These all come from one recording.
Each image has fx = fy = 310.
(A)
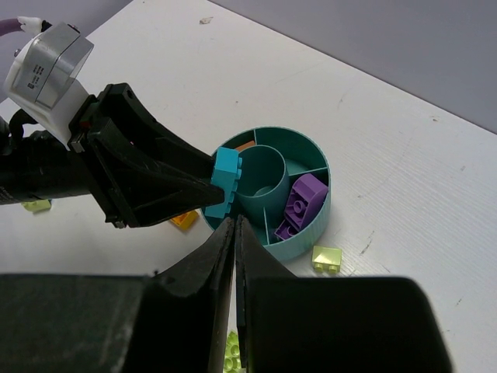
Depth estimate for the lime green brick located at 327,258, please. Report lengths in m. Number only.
0.35
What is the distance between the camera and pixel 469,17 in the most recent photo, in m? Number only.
0.32
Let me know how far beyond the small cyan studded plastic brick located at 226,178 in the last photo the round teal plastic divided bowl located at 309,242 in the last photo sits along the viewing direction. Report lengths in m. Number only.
0.08
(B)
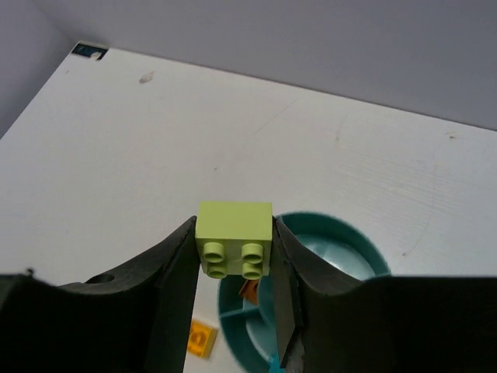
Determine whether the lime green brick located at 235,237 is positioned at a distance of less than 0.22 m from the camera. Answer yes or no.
Yes
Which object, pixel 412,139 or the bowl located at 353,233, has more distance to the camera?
pixel 412,139
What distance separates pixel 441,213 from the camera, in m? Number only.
0.33
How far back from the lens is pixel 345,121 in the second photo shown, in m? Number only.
0.41
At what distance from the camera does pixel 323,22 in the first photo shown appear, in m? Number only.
0.48
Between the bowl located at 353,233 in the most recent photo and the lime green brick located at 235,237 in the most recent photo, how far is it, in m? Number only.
0.18
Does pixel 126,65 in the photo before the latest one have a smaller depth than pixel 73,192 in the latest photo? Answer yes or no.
No
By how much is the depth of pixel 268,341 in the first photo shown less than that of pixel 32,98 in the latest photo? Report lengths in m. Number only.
0.67
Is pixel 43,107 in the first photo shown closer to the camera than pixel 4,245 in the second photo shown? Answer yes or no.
Yes
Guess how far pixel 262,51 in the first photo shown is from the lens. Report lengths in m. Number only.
0.57
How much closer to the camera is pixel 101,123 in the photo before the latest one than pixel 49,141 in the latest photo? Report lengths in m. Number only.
0.37
